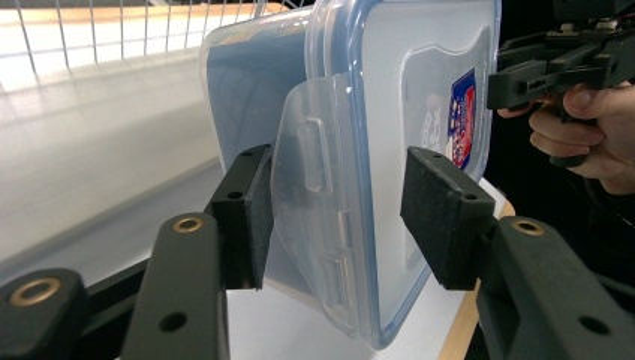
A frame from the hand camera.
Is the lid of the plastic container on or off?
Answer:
On the container
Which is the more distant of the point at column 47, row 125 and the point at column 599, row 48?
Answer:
The point at column 47, row 125.
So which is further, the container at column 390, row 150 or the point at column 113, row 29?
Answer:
The point at column 113, row 29.
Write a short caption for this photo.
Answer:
Clear plastic container between black gripper jaws
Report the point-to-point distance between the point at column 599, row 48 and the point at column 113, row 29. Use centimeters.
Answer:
44.9 cm.
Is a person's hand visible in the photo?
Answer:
Yes, a hand is visible on the right side, holding a black device.
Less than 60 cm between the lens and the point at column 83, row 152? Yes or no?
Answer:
Yes.
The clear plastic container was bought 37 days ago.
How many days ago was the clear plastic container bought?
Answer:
It was bought 37 days ago.
